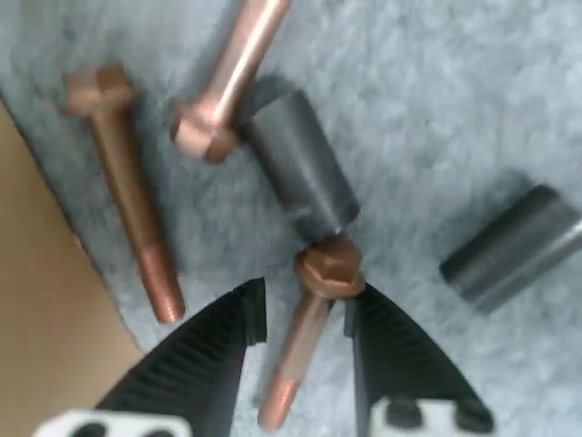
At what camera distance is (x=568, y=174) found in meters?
0.11

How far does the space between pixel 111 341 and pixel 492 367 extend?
12.1cm

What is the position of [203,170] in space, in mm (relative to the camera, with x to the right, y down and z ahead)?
(-24, -14, 115)

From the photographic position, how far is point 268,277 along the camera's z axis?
12.6 centimetres

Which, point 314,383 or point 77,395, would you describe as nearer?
point 77,395

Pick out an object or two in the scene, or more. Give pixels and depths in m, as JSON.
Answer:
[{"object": "copper bolt", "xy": [302, 341], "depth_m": 0.123}, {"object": "dark sleeve", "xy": [300, 167], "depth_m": 0.096}]

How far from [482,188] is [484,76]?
1.13 inches

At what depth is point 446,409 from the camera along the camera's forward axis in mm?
73

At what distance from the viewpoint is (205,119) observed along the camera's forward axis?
0.10m

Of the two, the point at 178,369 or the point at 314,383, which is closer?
the point at 178,369

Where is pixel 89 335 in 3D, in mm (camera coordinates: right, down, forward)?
(-58, 34, 120)

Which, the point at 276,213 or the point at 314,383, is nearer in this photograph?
the point at 276,213

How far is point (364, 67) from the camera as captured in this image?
0.334 feet

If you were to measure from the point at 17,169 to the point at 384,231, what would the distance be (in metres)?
0.10

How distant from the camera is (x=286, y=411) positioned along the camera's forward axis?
13.8 centimetres

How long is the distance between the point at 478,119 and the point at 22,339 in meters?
0.12

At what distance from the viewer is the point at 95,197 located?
4.79 inches

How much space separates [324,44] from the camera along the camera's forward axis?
101 mm
